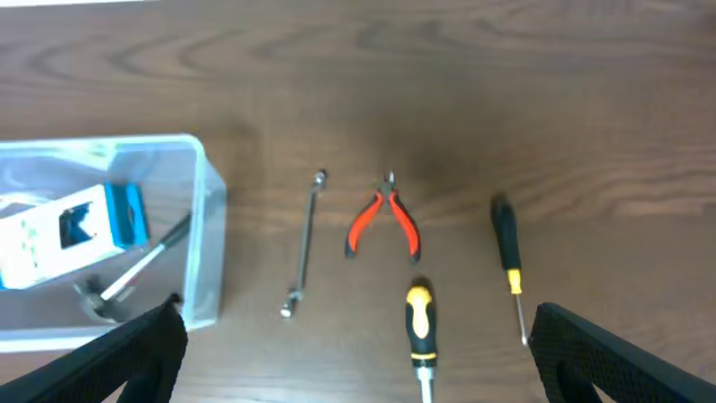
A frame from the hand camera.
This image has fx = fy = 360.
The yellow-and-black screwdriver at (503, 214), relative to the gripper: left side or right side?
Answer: right
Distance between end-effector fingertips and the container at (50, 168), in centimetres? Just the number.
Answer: 44.1
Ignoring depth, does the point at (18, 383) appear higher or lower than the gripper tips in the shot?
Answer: Lower.
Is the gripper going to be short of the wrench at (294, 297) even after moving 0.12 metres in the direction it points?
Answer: Yes.
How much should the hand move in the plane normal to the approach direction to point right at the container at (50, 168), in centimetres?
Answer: 32.8 to the left and 5.8 down
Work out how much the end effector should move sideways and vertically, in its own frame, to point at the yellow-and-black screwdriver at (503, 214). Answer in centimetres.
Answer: 16.0 to the right and 10.7 down
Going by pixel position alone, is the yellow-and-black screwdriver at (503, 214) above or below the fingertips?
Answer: Above.
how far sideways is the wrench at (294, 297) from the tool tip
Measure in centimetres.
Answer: 6.6 to the left
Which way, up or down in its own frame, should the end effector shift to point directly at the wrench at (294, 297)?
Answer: down
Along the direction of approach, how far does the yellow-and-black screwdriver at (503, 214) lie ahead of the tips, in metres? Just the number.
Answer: 0.281
